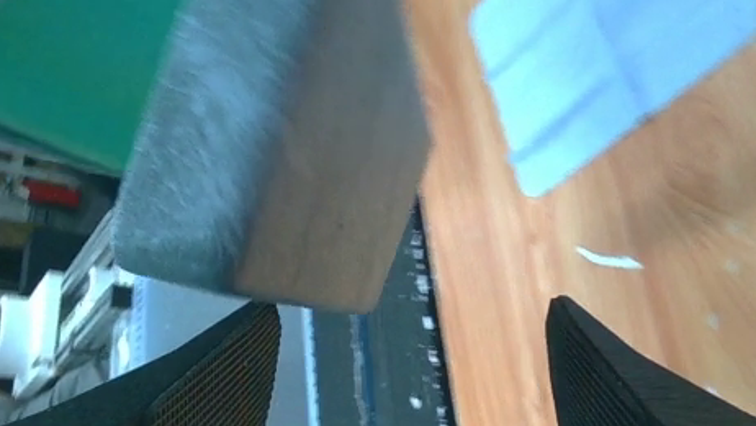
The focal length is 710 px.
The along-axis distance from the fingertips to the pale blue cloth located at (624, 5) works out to 0.199 meters.
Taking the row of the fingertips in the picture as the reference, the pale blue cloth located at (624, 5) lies above it.
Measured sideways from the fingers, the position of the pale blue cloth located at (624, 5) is 0.088 meters to the right.
